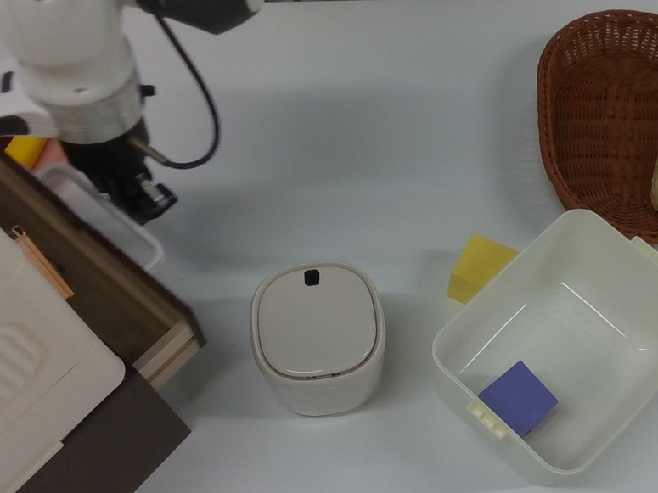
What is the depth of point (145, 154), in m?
0.678
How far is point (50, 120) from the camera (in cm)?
58.8
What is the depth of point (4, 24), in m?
0.507
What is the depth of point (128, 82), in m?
0.593
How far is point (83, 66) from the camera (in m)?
0.545
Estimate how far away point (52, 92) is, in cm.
56.2
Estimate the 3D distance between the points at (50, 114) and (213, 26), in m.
0.143
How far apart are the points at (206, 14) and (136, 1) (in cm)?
6.1
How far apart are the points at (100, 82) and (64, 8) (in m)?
0.075
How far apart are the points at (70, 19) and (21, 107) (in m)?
0.110
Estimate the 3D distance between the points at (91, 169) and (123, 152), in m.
0.033
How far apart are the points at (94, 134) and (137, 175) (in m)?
0.079
